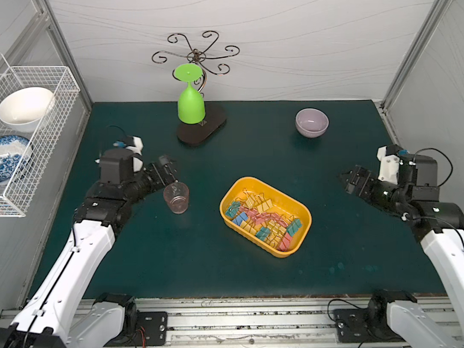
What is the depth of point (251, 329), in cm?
75.6
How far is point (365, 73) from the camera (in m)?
1.180
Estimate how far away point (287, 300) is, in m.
0.817
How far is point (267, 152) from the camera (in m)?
1.136
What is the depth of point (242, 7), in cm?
95.5
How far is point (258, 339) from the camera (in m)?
0.738
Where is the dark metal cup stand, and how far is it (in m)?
(216, 117), 1.183 m
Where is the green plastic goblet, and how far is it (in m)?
(191, 102), 0.914 m
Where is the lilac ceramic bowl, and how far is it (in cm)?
(310, 122), 114.5 cm
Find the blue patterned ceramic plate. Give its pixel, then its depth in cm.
(4, 158), 66.6 cm
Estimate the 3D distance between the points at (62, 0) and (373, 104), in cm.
117.1
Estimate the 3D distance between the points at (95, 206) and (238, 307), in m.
0.466
